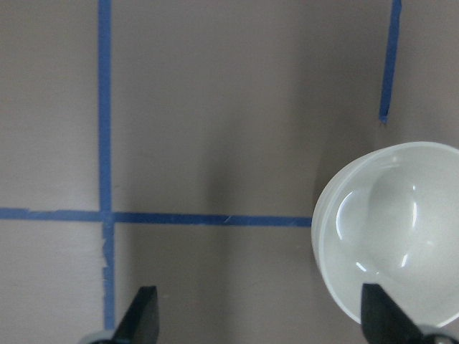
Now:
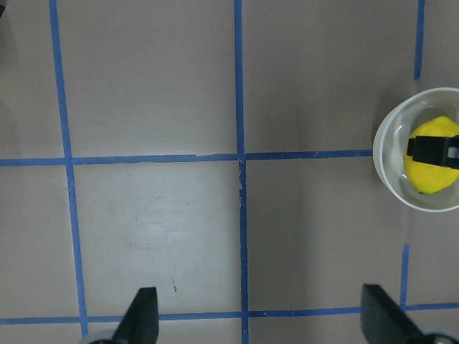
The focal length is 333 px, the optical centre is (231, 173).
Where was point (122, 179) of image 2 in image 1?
out of view
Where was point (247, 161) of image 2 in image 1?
[117, 224]
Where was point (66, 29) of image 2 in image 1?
out of view
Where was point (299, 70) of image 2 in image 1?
[208, 88]
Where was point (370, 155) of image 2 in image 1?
[309, 227]
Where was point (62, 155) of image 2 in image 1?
out of view
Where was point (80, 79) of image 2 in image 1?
out of view
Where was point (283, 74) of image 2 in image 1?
[182, 91]
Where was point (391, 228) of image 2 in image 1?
[332, 332]
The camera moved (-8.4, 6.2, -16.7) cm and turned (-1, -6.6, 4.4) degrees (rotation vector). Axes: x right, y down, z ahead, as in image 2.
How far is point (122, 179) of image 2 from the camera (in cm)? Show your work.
Match in image 1: out of view, so can't triangulate
Depth ≈ 46.6 cm
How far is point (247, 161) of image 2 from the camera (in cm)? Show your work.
Match in image 1: (117, 224)
Lens distortion: small
With the camera's turn undone = (117, 224) rotated by (1, 6.6, -4.4) degrees = (162, 223)
Parallax in x = 162 - 247 = -85 px
Pixels from centre = 162 - 231 = -69 px
Depth = (focal length * move right - pixels from centre * move ahead) / parallax = (333 * (-8.4) - (-69) * (-16.7)) / (-85) = (-2797.2 - 1152.3) / (-85) = -3949.5 / (-85) = 46.5 cm
